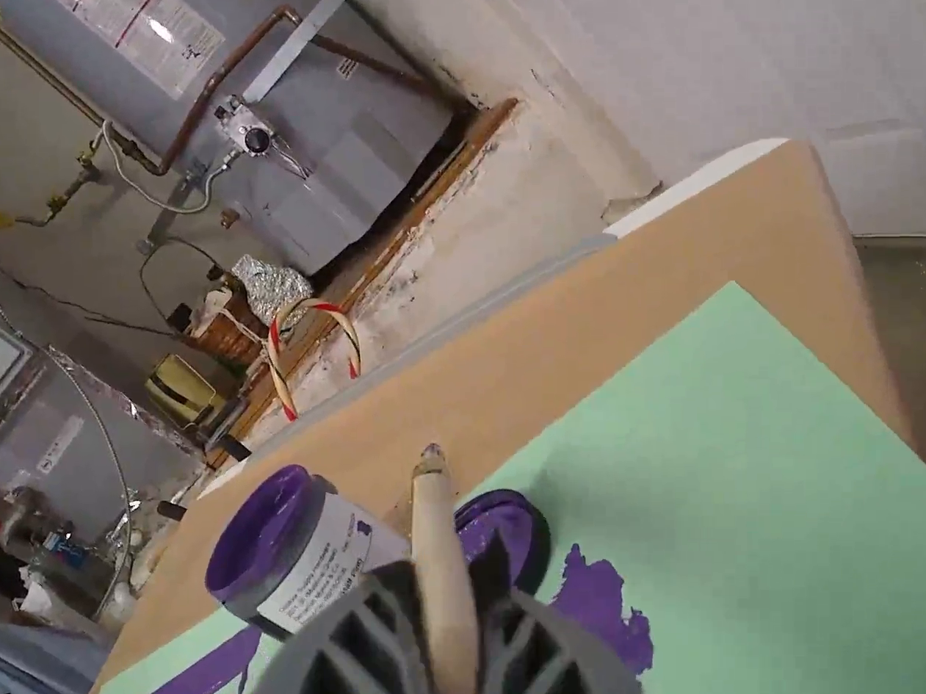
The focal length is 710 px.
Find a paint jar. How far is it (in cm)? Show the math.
Position in the image: (299, 543)
Endpoints: (256, 626), (347, 500)
Size in the image = √((347 - 256)² + (626 - 500)²) = 155 px
True size ≈ 6.6 cm
Depth = focal length · true size / size in the image = 710 · 6.6 / 155 = 30.2 cm
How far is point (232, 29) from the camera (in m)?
1.548
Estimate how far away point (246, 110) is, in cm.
153.9
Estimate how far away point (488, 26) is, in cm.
154.4
